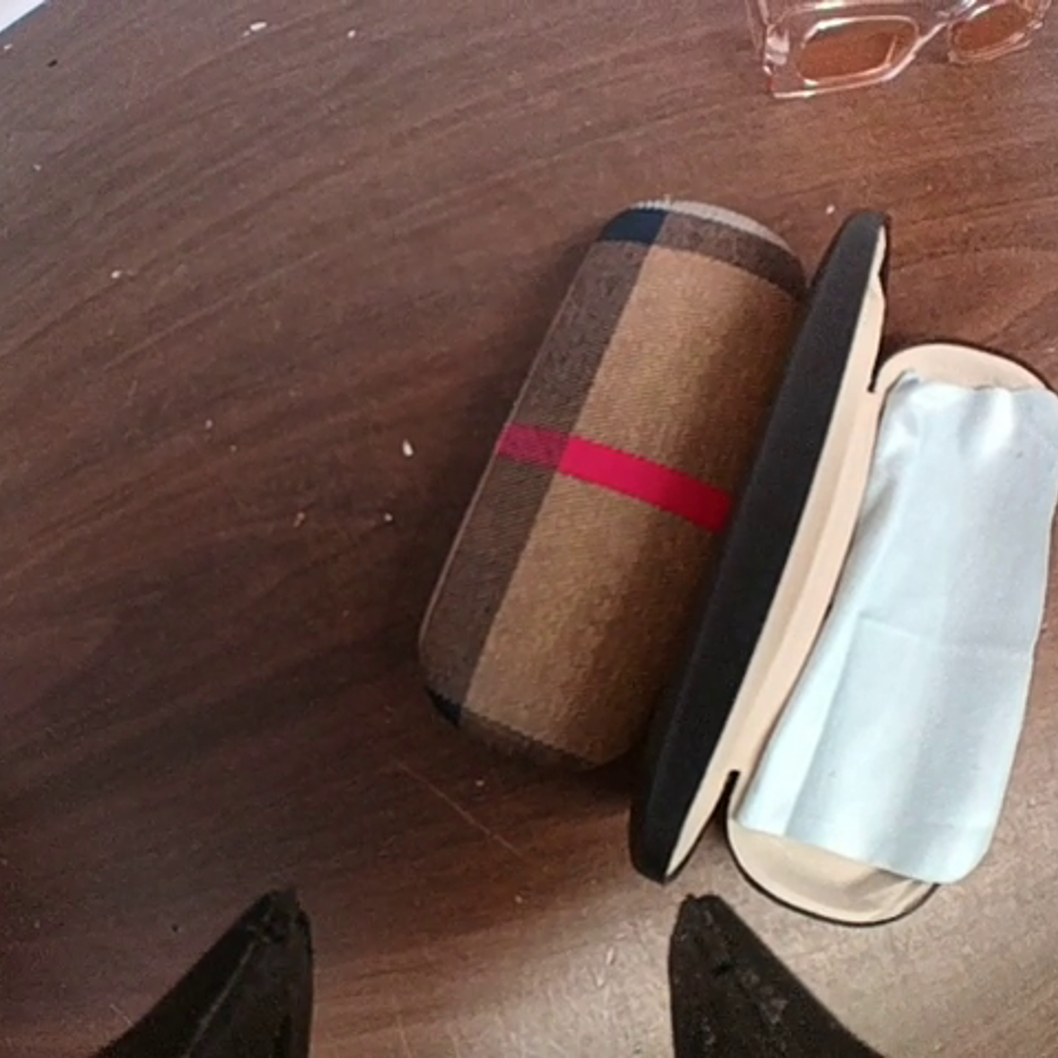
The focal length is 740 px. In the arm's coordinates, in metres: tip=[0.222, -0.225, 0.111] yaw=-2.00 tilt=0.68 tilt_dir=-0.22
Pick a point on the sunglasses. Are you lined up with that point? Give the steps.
Sunglasses: pixel (871, 40)
Spot straight below the gripper: (550, 834)
Offset right in the picture ≈ 0.137 m
Offset up in the picture ≈ 0.279 m
Picture right, in the arm's axes = (cos(yaw), sin(yaw)) = (cos(-2.00), sin(-2.00)) = (-0.416, -0.909)
Picture up, in the arm's axes = (-sin(yaw), cos(yaw)) = (0.909, -0.416)
Move = offset right × picture right + offset up × picture up = 0.137 × (-0.416, -0.909) + 0.279 × (0.909, -0.416) = (0.197, -0.241) m
New position = tip + move = (0.222, -0.225) + (0.197, -0.241) = (0.419, -0.466) m
Length of the move = √(0.197² + (-0.241)²) = 0.311 m
Lined up (within 0.02 m)? 0.311 ≥ 0.02, so no
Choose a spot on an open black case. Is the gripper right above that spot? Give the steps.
Open black case: pixel (794, 549)
Spot straight below the gripper: (550, 834)
Offset right in the picture ≈ 0.050 m
Offset up in the picture ≈ 0.060 m
Picture right, in the arm's axes = (cos(yaw), sin(yaw)) = (cos(-2.00), sin(-2.00)) = (-0.416, -0.909)
Picture up, in the arm's axes = (-sin(yaw), cos(yaw)) = (0.909, -0.416)
Move = offset right × picture right + offset up × picture up = 0.050 × (-0.416, -0.909) + 0.060 × (0.909, -0.416) = (0.034, -0.070) m
New position = tip + move = (0.222, -0.225) + (0.034, -0.070) = (0.256, -0.295) m
Length of the move = √(0.034² + (-0.070)²) = 0.078 m
Lined up (within 0.02 m)? 0.078 ≥ 0.02, so no
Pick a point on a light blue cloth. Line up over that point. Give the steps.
Light blue cloth: pixel (915, 640)
Spot straight below the gripper: (550, 834)
Offset right in the picture ≈ 0.099 m
Offset up in the picture ≈ 0.049 m
Picture right, in the arm's axes = (cos(yaw), sin(yaw)) = (cos(-2.00), sin(-2.00)) = (-0.416, -0.909)
Picture up, in the arm's axes = (-sin(yaw), cos(yaw)) = (0.909, -0.416)
Move = offset right × picture right + offset up × picture up = 0.099 × (-0.416, -0.909) + 0.049 × (0.909, -0.416) = (0.003, -0.110) m
New position = tip + move = (0.222, -0.225) + (0.003, -0.110) = (0.225, -0.335) m
Length of the move = √(0.003² + (-0.110)²) = 0.110 m
Lined up before the move (within 0.02 m)? 0.110 ≥ 0.02, so no
